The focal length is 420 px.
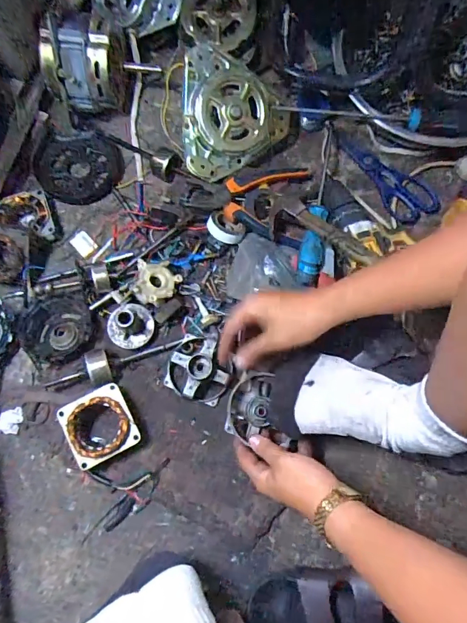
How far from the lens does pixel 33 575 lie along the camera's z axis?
475 mm

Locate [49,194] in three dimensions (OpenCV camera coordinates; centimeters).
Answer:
(-27.0, -17.1, 62.1)

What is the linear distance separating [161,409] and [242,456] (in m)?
0.129

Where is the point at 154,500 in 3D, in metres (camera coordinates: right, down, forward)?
(-0.093, 0.222, 0.498)

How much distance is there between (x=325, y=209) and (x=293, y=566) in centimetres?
44.4

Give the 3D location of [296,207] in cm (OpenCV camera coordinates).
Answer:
(8.7, -14.3, 58.0)

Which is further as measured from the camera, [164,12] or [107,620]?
[164,12]

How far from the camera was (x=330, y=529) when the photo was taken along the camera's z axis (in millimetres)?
354

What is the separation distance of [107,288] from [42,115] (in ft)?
0.977

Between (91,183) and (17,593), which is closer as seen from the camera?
(17,593)

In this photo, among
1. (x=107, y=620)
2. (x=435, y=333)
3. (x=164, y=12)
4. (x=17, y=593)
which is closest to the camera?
(x=107, y=620)

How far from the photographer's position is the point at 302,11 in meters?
0.697

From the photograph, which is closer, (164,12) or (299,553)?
(299,553)

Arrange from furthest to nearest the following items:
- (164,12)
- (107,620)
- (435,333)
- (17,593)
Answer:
(164,12), (435,333), (17,593), (107,620)

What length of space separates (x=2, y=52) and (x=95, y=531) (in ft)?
2.055

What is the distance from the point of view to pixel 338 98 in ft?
2.024

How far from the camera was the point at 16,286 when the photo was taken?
22.32 inches

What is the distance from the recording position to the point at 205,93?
1.812 feet

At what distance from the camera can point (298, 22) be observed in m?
0.713

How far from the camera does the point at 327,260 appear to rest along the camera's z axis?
585 millimetres

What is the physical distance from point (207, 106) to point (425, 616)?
56.8 cm

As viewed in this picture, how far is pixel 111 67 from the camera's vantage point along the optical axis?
597mm

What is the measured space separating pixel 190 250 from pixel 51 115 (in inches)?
11.96
